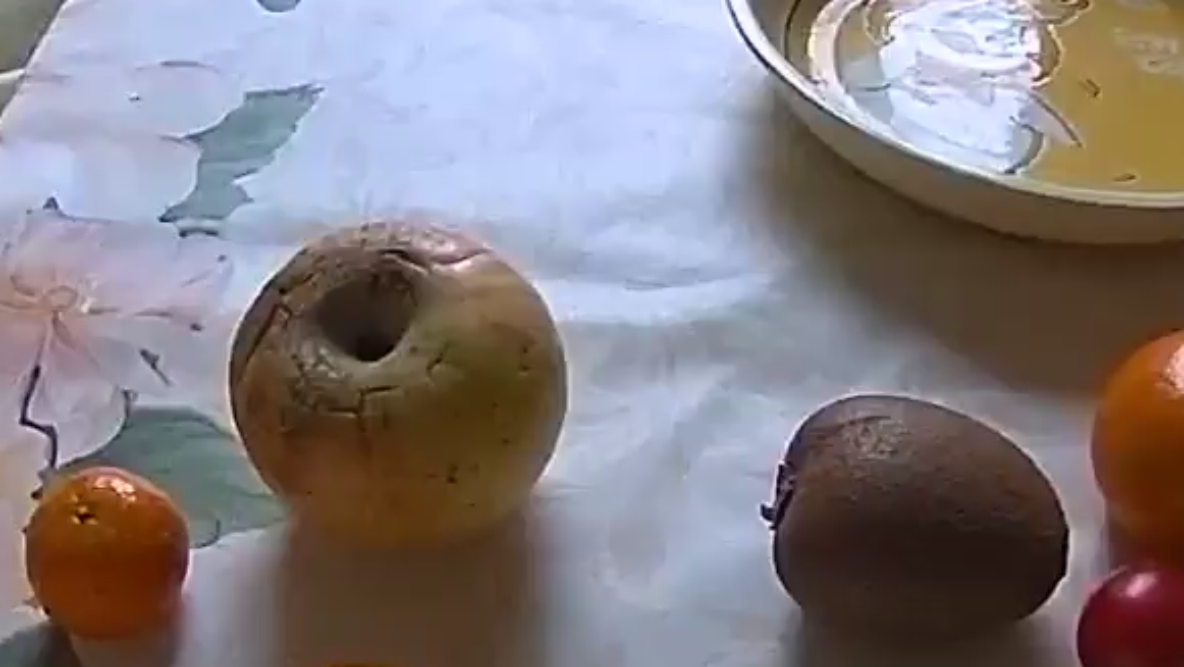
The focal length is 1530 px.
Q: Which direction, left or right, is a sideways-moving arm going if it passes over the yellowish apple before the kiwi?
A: Right
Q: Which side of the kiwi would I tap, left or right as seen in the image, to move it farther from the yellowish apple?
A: Left
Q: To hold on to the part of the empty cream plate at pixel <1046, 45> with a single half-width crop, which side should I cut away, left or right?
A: Left
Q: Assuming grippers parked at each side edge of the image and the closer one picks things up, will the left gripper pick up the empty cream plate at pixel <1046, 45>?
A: No
